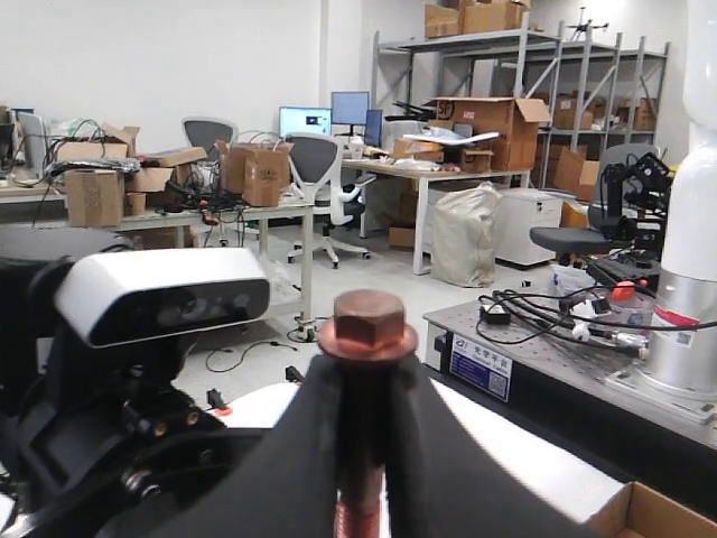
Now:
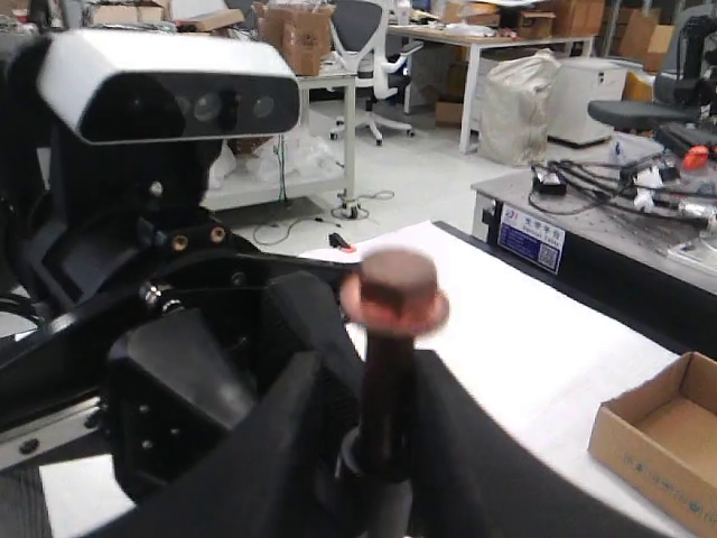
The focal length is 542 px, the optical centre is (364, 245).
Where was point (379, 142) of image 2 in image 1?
[335, 265]
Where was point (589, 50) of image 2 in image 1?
[527, 182]
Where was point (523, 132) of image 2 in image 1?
[472, 256]
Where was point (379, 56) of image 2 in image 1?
[335, 187]
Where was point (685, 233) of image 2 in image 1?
[619, 361]
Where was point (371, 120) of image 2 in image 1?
[328, 244]
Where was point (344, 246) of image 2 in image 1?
[300, 379]
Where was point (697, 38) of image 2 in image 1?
[616, 182]
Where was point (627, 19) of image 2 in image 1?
[558, 155]
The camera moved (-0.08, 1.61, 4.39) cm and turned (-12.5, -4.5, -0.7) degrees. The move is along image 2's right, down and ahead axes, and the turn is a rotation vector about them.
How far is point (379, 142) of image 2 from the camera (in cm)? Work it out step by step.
In image 1: (335, 265)
Lens distortion: small
Corrected for the turn = (335, 265) rotated by (12.5, 4.5, 0.7) degrees = (378, 146)
Disparity in y = 146 - 142 = 4 px, too small to triangulate
Depth ~ 433.4 cm
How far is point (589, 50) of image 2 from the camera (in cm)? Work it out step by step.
In image 1: (527, 182)
Lens distortion: small
Corrected for the turn = (527, 182) rotated by (12.5, 4.5, 0.7) degrees = (586, 56)
Disparity in y = 56 - 50 = 6 px, too small to triangulate
Depth ~ 403.1 cm
